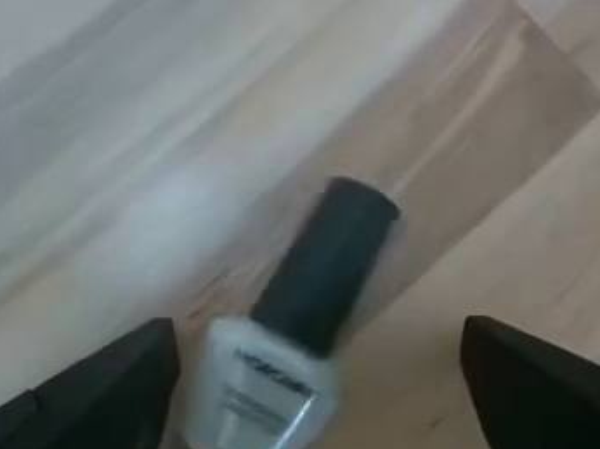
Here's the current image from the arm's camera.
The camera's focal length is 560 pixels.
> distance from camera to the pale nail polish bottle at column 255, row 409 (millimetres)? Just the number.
100
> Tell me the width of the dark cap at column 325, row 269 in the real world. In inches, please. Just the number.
0.6
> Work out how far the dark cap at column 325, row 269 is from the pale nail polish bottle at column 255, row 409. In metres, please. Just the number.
0.029
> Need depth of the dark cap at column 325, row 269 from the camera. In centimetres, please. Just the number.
10.9
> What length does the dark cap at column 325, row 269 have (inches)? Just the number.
1.3
